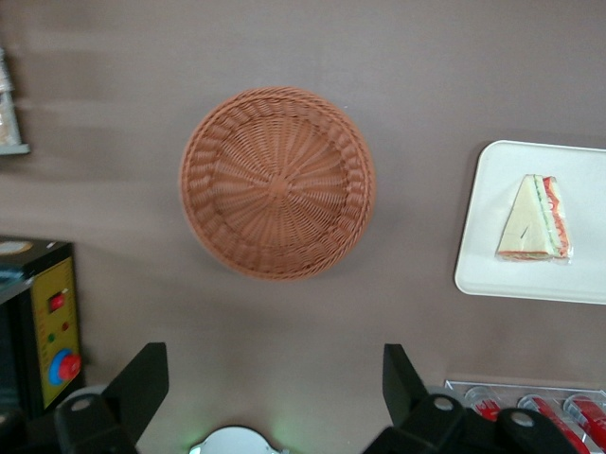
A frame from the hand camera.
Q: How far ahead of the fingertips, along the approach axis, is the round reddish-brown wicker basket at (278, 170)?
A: 17.4 in
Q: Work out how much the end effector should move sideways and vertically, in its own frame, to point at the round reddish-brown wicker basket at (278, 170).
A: 1.1 in to the left / 3.1 in up
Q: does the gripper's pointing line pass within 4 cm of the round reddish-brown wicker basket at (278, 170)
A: no
